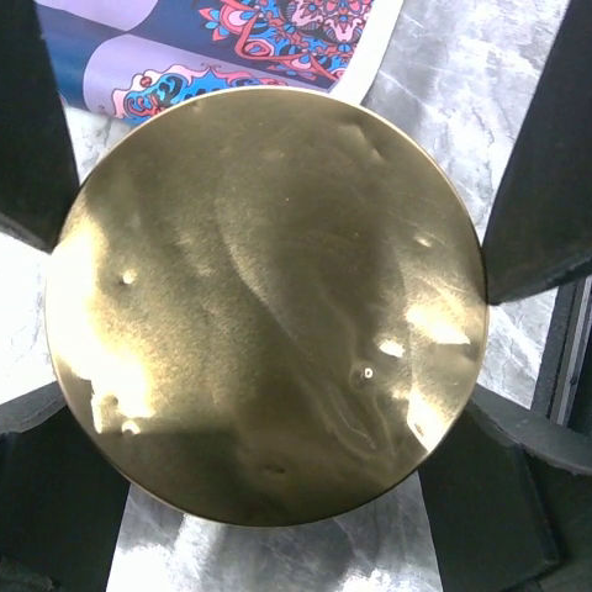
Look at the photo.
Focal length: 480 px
Does the round gold disc measure less than 30 millimetres from side to side? Yes or no?
=> No.
